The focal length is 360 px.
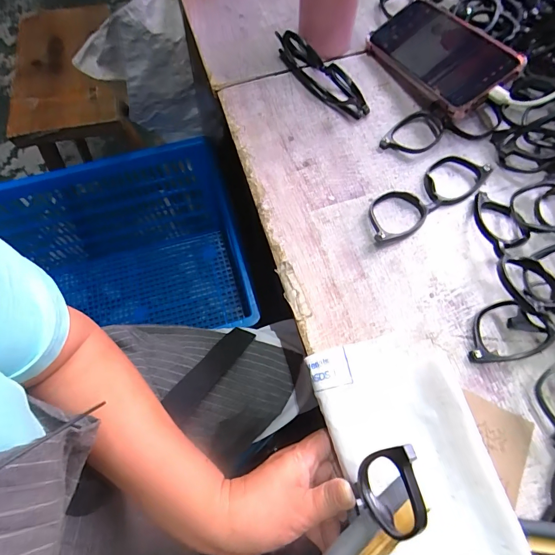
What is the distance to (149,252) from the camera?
1.149 m

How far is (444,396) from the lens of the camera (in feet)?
0.888

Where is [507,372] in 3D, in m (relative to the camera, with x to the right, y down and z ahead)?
(0.189, 0.078, 0.297)

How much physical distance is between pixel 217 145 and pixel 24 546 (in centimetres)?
80.1

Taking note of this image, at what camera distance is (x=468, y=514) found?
253 mm

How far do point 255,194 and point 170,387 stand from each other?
230 millimetres

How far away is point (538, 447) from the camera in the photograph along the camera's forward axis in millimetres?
275

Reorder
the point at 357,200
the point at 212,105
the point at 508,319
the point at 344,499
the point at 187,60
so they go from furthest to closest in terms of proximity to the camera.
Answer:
1. the point at 212,105
2. the point at 187,60
3. the point at 357,200
4. the point at 508,319
5. the point at 344,499

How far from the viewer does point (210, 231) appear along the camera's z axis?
3.733ft

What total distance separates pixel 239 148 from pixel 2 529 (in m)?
0.350

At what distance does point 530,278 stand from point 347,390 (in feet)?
0.622

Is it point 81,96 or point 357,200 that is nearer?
point 357,200

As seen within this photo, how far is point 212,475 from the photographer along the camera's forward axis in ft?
0.893

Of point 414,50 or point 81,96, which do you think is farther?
point 81,96

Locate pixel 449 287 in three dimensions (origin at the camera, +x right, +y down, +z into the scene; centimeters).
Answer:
(15.5, 0.9, 32.5)

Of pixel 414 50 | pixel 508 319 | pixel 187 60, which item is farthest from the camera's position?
pixel 187 60

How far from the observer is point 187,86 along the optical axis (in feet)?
2.116

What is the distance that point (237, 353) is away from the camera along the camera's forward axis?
0.444m

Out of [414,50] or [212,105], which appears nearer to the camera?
[414,50]

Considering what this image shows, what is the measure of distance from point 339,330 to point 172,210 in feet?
2.689

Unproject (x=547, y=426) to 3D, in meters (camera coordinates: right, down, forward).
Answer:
(0.210, 0.115, 0.280)

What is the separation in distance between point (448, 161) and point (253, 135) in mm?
207

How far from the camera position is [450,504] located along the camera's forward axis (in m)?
0.258
